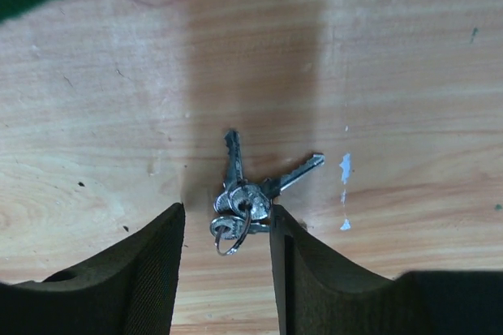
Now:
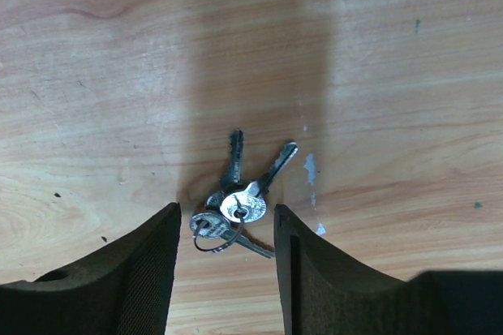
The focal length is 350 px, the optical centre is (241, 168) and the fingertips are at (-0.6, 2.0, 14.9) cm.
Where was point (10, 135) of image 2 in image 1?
[36, 121]
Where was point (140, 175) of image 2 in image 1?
[172, 167]
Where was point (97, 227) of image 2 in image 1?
[120, 217]
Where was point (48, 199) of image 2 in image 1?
[70, 188]
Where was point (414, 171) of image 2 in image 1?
[445, 174]
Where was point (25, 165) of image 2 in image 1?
[49, 152]
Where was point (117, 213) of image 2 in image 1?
[142, 204]
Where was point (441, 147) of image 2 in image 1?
[475, 152]
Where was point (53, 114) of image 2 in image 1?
[85, 102]
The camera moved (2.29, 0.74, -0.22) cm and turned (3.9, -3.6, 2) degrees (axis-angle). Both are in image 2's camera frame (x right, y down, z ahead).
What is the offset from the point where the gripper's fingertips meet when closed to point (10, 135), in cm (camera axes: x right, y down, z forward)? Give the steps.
Same point in image 1: (36, 121)
Lens distortion: small
Corrected for the turn = (36, 121) rotated by (-3.9, 3.6, -2) degrees = (65, 153)
Shift in x = 65 - 10 = 55 px
Pixels from centre = 65 - 241 = -176 px
Depth = (focal length * move right - pixels from centre * move ahead) / shift = (350 * 2.29 - (-176) * (-0.22)) / 55 = (801.5 - 38.72) / 55 = 762.78 / 55 = 13.9 cm
Right of the camera = (x - centre x) * depth / focal length = (10 - 241) * 13.9 / 350 = -9.2 cm
Down from the camera = (y - centre y) * depth / focal length = (135 - 168) * 13.9 / 350 = -1.3 cm
From the fingertips = (right, down, depth) - fingertips = (-9.2, -1.3, 13.9) - (-0.6, 2.0, 14.9) = (-8.6, -3.3, -1.0) cm
Between the fingers? no
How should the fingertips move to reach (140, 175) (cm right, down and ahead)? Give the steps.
Same point in image 1: (172, 167)
Lens distortion: small
Corrected for the turn = (172, 167) rotated by (-3.9, 3.6, -2) degrees = (195, 193)
Shift in x = 195 - 140 = 55 px
Pixels from centre = 195 - 241 = -46 px
Depth = (focal length * move right - pixels from centre * move ahead) / shift = (350 * 2.29 - (-46) * (-0.22)) / 55 = (801.5 - 10.12) / 55 = 791.38 / 55 = 14.4 cm
Right of the camera = (x - centre x) * depth / focal length = (140 - 241) * 14.4 / 350 = -4.2 cm
Down from the camera = (y - centre y) * depth / focal length = (175 - 168) * 14.4 / 350 = 0.3 cm
From the fingertips = (right, down, depth) - fingertips = (-4.2, 0.3, 14.4) - (-0.6, 2.0, 14.9) = (-3.6, -1.7, -0.5) cm
Between the fingers? maybe
